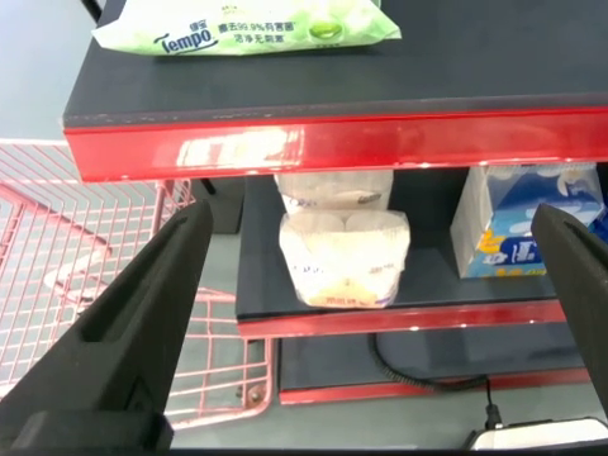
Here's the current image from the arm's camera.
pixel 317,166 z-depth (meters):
0.284
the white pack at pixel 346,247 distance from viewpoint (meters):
0.510
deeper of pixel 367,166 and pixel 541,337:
pixel 541,337
